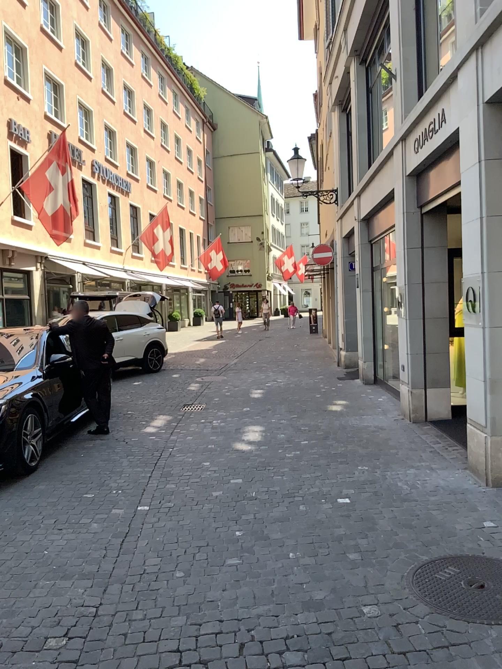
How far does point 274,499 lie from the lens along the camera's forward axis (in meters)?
4.54

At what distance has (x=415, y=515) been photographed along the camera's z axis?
404cm

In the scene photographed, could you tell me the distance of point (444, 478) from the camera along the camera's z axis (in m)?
4.78

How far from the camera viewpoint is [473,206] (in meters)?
4.61

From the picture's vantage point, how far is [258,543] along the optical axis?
372 cm

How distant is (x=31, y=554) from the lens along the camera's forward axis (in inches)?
147

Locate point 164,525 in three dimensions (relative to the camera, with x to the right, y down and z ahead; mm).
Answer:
(-648, 1430, 4148)

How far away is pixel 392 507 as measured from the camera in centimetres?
422

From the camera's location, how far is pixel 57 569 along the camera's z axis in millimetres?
3494

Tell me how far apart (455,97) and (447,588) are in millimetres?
4072

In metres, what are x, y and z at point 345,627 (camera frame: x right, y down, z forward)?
(0.45, 1.44, 2.73)

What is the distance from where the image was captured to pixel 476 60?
455 cm

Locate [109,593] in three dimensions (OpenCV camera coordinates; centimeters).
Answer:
(-81, 149, 319)

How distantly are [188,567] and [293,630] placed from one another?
3.06ft
